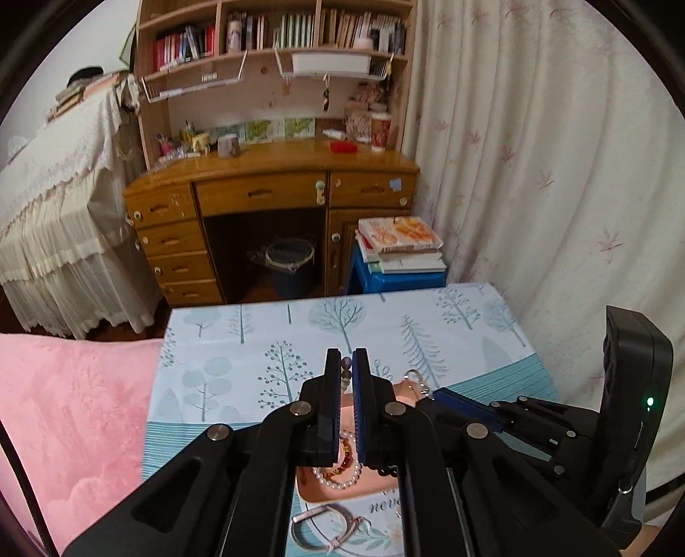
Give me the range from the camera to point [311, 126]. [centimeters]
117.2 centimeters
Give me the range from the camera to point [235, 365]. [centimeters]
36.4 centimeters
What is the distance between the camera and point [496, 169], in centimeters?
55.3 centimeters
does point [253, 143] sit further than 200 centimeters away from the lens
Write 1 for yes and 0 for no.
0
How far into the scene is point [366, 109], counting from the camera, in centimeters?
105.9 centimeters
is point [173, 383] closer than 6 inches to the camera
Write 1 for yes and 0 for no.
0
